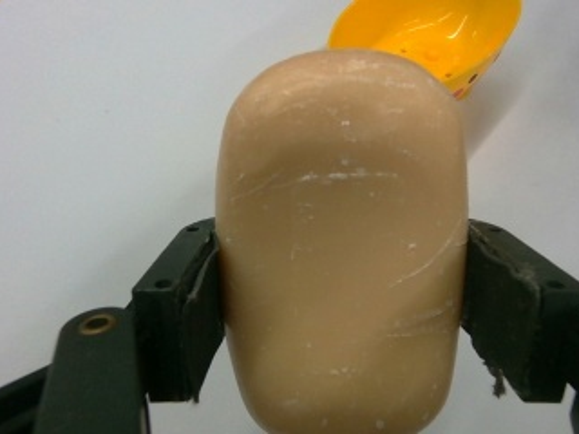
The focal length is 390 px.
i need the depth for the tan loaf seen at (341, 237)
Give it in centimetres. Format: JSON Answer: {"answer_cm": 7.8}
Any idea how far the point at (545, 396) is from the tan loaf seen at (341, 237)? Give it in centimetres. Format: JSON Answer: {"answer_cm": 4.7}
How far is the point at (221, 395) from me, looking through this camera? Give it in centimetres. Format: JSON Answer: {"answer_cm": 17.0}
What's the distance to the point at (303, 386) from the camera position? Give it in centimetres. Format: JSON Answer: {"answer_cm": 8.1}
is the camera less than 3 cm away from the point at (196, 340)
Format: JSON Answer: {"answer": false}
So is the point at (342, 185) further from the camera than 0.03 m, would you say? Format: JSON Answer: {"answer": true}
